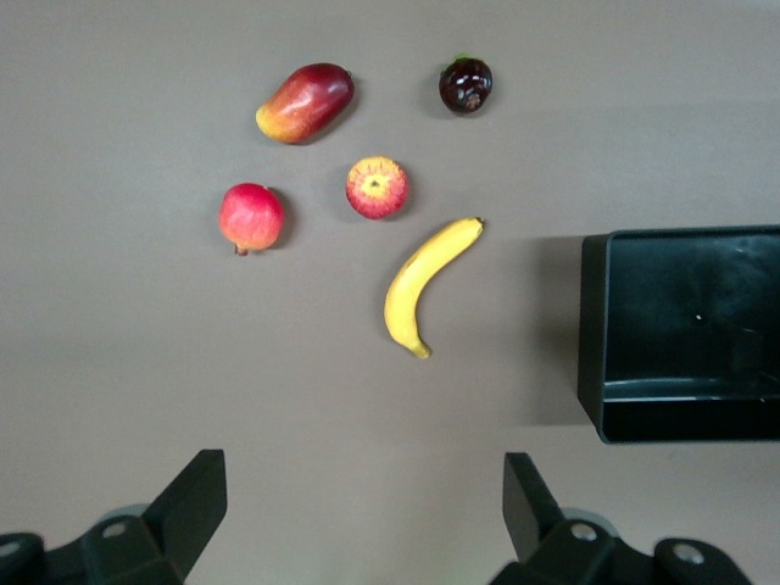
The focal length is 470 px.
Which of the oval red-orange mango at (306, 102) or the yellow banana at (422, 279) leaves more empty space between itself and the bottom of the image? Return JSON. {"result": "the oval red-orange mango"}
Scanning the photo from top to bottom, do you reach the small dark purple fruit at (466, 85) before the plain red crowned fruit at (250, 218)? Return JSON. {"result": "yes"}
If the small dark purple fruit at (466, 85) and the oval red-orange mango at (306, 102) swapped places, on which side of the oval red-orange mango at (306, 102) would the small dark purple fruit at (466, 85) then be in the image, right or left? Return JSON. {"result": "left"}
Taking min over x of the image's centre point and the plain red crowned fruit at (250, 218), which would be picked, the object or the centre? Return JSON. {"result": "the object"}
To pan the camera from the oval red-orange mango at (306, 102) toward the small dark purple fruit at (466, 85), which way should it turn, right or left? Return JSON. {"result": "right"}
